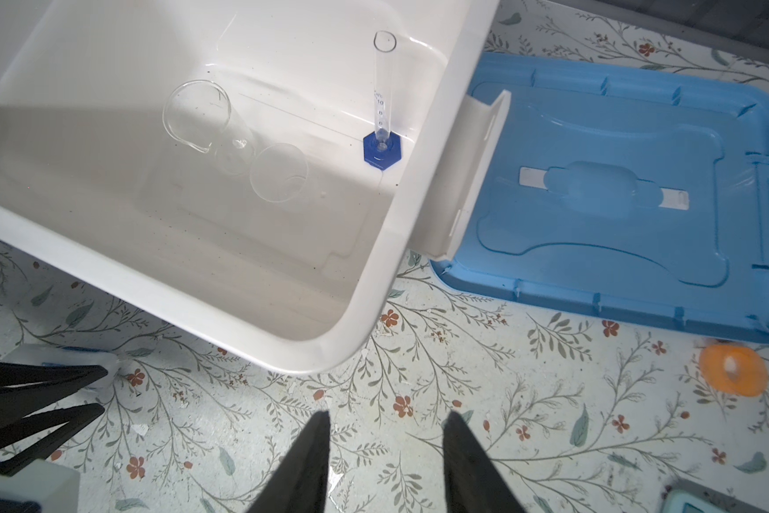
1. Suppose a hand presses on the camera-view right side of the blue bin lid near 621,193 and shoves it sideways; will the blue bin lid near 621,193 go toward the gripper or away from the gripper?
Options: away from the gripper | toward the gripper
toward the gripper
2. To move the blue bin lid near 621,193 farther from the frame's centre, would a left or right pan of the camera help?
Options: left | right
left
